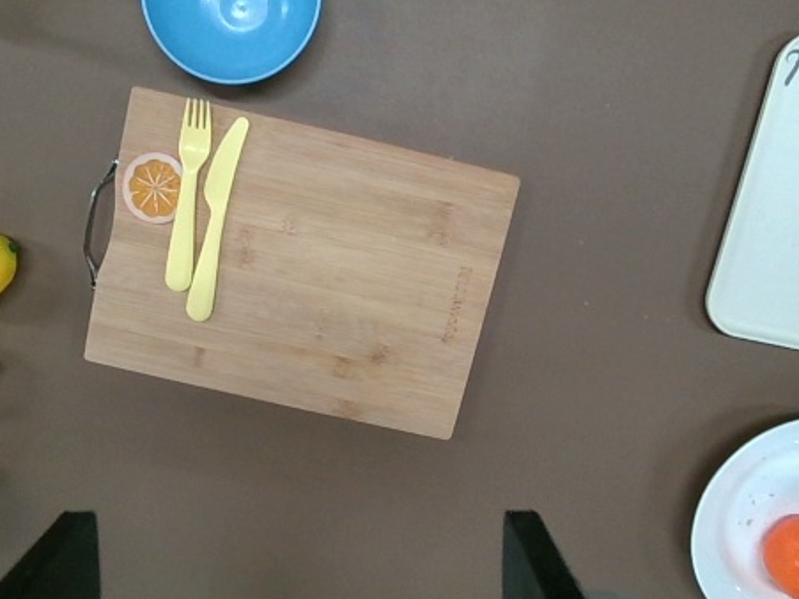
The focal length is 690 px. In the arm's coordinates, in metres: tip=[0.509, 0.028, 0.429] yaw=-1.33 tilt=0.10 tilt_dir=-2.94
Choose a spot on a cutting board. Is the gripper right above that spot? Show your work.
Cutting board: pixel (362, 245)
Going straight down, the gripper lands at: (335, 245)
Offset right in the picture ≈ 0.023 m
Offset up in the picture ≈ 0.000 m
Picture right, in the arm's axes = (cos(yaw), sin(yaw)) = (cos(-1.33), sin(-1.33)) = (0.238, -0.971)
Picture up, in the arm's axes = (-sin(yaw), cos(yaw)) = (0.971, 0.238)
Move = offset right × picture right + offset up × picture up = 0.023 × (0.238, -0.971) + 0.000 × (0.971, 0.238) = (0.005, -0.022) m
New position = tip + move = (0.509, 0.028) + (0.005, -0.022) = (0.514, 0.006) m
Length of the move = √(0.005² + (-0.022)²) = 0.023 m
Lined up (within 0.02 m)? 0.023 ≥ 0.02, so no
